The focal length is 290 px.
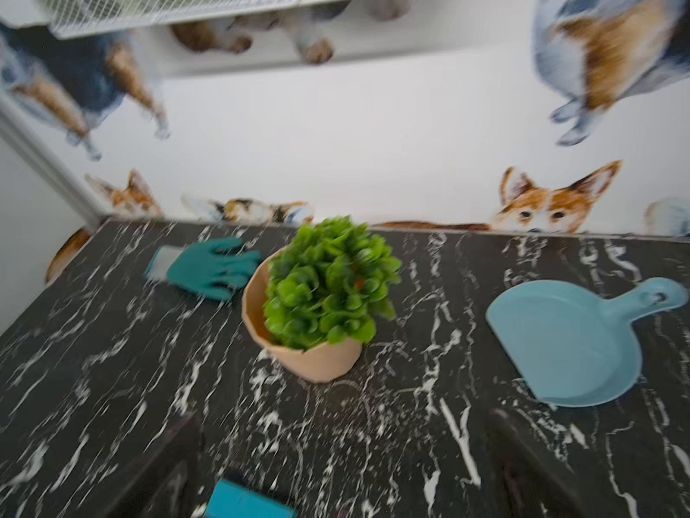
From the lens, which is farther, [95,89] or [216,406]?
[95,89]

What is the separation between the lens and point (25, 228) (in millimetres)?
580

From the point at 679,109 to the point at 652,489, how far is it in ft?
1.305

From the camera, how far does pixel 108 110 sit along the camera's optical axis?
514mm

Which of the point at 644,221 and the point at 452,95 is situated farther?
the point at 644,221

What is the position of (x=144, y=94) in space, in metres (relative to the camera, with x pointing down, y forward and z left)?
(-0.251, 0.481, 0.329)

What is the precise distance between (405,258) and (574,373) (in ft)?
0.833

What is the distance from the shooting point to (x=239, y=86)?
1.466ft

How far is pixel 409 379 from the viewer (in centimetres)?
35.5

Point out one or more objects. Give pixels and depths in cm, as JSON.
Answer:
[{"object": "teal block", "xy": [245, 500], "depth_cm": 29.6}]

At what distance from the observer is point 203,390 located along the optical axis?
1.259 feet

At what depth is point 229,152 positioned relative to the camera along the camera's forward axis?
0.532 m

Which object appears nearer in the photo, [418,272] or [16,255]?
[418,272]

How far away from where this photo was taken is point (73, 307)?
19.94 inches

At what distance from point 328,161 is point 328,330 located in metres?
0.333

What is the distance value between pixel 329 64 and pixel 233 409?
44.3 cm

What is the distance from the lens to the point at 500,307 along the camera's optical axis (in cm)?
38.8

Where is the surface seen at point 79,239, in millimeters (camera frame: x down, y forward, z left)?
(-41, 676, 613)
